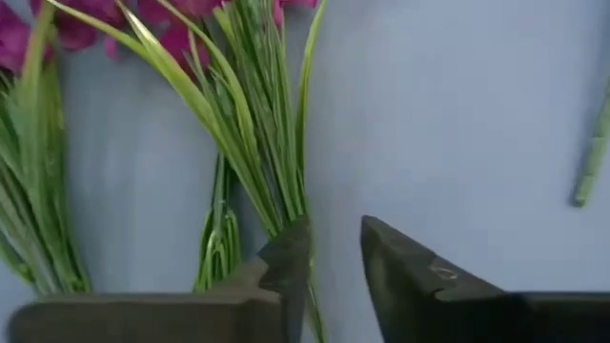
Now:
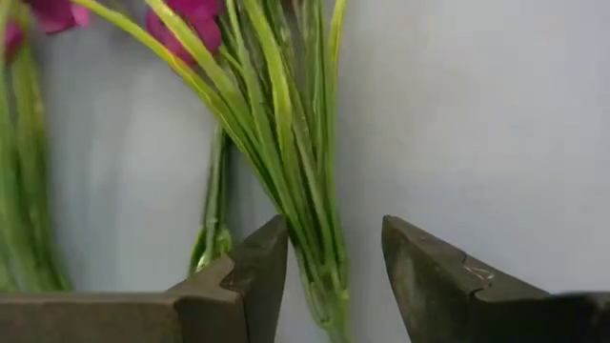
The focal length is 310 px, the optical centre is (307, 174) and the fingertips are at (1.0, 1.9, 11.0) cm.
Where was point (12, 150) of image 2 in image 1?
[37, 150]
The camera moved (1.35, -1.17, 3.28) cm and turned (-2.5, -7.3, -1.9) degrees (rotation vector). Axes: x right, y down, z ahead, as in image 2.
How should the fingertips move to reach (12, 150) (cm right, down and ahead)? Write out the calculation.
In image 1: (37, 150)
Lens distortion: small
Corrected for the turn = (37, 150) rotated by (2.5, 7.3, 1.9) degrees = (100, 132)
Parallax in x = 100 - 12 = 88 px
Pixels from centre = 100 - 307 = -207 px
Depth = (focal length × move right - pixels from centre × move ahead) / parallax = (310 × 1.35 - (-207) × 3.28) / 88 = (418.5 - (-678.96)) / 88 = 1097.46 / 88 = 12.5 cm
Right of the camera ≈ -12.1 cm
Down from the camera ≈ -1.0 cm
Offset = (right, down, depth) - fingertips = (-12.1, -1.0, 12.5) - (1.0, 1.9, 11.0) = (-13.1, -2.9, 1.5) cm
Would closing now pinch that exact spot? no
